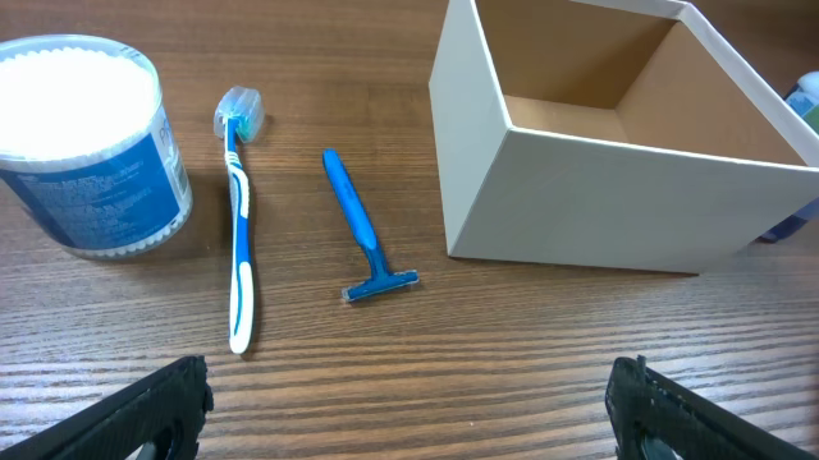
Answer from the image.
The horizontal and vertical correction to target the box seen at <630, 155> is 4 in right and 1 in up.
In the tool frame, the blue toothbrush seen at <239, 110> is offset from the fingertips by 5 in left, 1 in up and 8 in forward.
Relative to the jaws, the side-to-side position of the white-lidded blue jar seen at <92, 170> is 5 in left.
